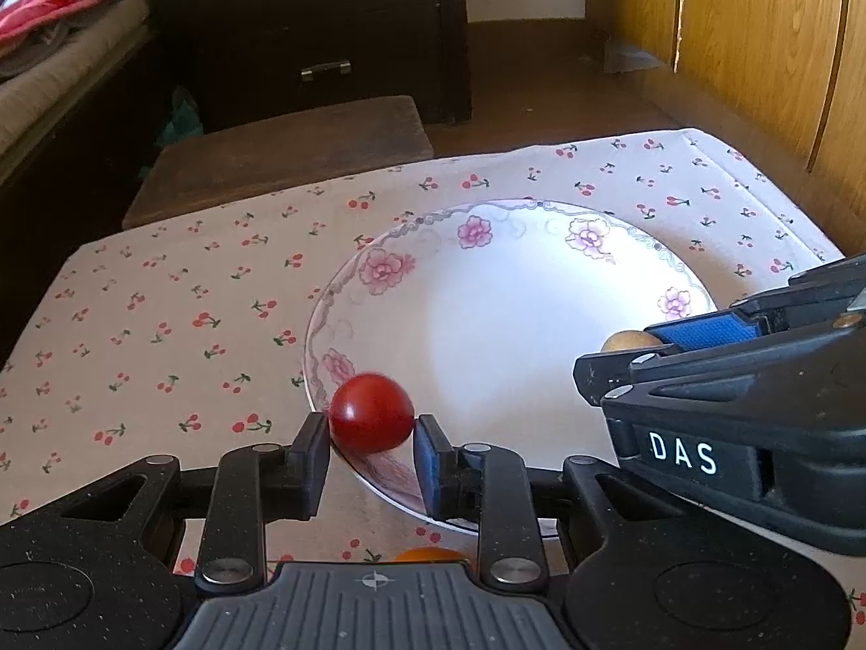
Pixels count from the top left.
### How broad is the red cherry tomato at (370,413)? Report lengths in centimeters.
Approx. 2.6 centimeters

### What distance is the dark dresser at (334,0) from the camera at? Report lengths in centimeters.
Approx. 72.4 centimeters

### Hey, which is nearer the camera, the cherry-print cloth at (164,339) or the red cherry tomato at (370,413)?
The red cherry tomato

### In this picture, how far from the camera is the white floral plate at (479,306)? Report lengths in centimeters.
Approx. 23.8 centimeters

